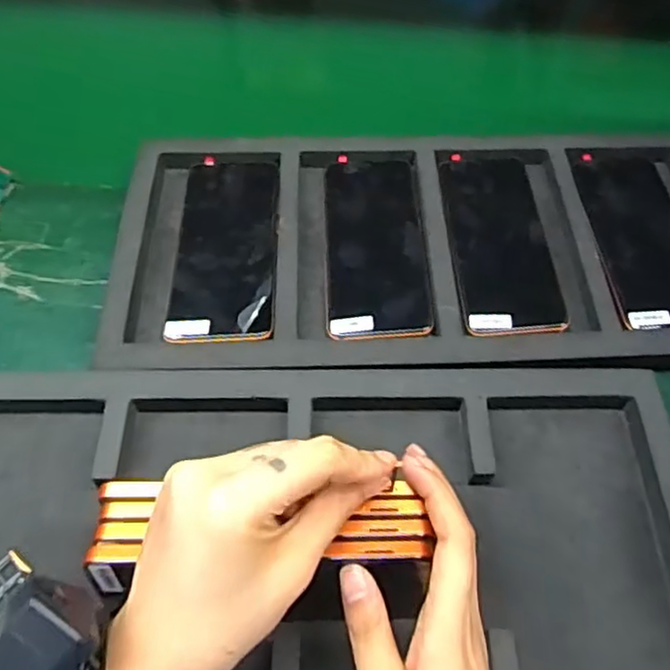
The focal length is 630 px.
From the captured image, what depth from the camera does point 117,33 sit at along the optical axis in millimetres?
1713

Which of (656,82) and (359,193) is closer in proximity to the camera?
(359,193)

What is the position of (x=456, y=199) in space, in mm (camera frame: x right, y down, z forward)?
(105, -119, 527)

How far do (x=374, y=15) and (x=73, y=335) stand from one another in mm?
1883

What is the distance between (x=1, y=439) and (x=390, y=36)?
1.464 meters

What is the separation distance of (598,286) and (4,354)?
1.453ft

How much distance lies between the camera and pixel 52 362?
481 mm

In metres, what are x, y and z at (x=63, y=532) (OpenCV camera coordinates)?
(-0.161, 0.114, 0.414)

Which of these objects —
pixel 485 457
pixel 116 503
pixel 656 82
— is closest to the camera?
pixel 116 503

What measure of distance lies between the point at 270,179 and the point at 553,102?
42.54 inches

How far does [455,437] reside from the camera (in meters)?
0.439

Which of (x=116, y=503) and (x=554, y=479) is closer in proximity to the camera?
(x=116, y=503)

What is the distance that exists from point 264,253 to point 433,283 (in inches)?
5.18

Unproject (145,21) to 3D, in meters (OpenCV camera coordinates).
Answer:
(-0.518, -0.868, 1.675)

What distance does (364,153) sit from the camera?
0.547 m

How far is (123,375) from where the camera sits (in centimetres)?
44.1

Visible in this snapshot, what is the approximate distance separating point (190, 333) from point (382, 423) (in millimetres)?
149

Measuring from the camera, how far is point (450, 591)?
30.7cm

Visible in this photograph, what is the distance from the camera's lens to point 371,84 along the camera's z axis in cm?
165.2

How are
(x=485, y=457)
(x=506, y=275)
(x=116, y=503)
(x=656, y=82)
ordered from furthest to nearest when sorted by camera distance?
(x=656, y=82), (x=506, y=275), (x=485, y=457), (x=116, y=503)

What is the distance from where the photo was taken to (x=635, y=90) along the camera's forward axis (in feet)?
3.978

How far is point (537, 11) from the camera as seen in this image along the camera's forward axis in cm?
127.4

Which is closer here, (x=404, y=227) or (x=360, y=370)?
(x=360, y=370)
